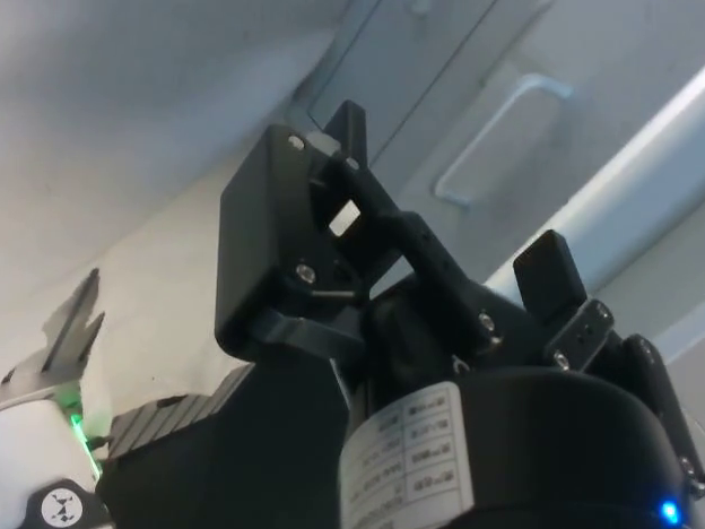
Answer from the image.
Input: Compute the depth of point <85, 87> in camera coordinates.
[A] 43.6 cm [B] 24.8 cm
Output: [A]
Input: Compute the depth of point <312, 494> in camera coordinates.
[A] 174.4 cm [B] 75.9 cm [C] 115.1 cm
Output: [C]
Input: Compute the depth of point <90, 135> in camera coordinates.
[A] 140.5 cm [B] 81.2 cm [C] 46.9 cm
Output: [C]
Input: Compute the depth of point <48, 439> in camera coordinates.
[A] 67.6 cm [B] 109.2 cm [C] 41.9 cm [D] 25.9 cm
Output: [A]
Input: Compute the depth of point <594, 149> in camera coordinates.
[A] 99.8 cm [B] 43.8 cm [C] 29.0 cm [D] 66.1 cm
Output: [C]
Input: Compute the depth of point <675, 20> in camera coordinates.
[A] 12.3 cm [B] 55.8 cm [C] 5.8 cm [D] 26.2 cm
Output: [D]
